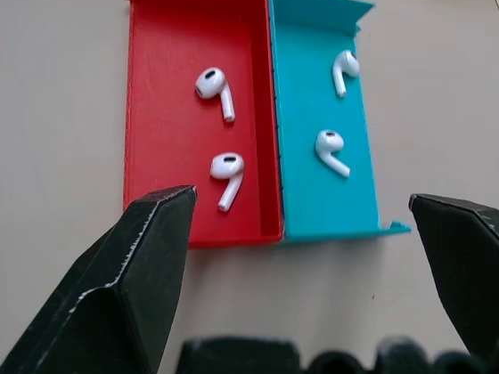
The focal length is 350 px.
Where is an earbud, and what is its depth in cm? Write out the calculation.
Position in the image: (210, 83)
Edge pixels: (201, 74), (233, 106)
Size in the image = √((233 − 201)² + (106 − 74)²) = 45 px
Real size ≈ 2.3 cm
Distance from the camera = focal length × real size ÷ size in the image = 350 × 2.3 ÷ 45 = 17.9 cm
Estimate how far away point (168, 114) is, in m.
0.19
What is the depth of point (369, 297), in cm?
19.7
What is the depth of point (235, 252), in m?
0.18
